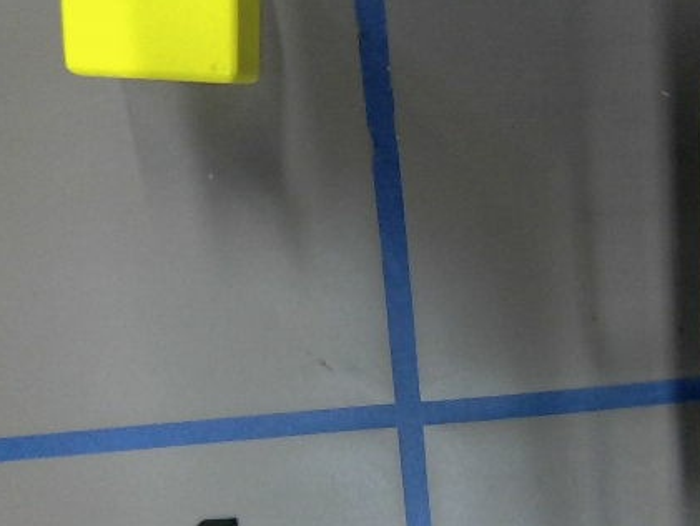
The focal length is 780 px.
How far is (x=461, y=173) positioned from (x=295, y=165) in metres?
0.061

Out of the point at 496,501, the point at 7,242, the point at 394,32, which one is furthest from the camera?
the point at 496,501

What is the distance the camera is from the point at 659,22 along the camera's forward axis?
10.57 inches

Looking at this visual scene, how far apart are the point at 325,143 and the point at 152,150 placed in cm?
6.2

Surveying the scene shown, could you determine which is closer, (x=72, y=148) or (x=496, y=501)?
(x=72, y=148)

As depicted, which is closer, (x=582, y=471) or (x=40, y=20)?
(x=40, y=20)

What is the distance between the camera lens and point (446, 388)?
11.98 inches

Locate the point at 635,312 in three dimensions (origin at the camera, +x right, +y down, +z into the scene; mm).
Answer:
(111, 19, 295)

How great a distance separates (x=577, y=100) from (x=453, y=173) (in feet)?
0.169

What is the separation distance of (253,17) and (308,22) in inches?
1.02

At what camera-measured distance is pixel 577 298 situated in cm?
29.4

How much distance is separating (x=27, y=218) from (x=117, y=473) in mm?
106

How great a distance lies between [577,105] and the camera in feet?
0.907

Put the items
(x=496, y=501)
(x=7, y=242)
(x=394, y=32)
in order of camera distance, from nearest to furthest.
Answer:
(x=394, y=32) < (x=7, y=242) < (x=496, y=501)

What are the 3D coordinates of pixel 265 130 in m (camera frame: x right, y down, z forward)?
(-0.030, -0.047, 0.282)

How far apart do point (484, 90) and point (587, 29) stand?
0.041 m

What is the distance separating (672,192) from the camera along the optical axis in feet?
0.929

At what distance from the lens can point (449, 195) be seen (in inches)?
11.25

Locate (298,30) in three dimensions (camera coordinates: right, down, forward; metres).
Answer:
(-0.018, -0.080, 0.273)

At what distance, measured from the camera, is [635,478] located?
0.312 m

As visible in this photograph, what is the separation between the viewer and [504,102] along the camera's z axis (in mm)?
277

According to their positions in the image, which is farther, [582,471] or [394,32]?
[582,471]

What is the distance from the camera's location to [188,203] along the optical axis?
0.948 feet
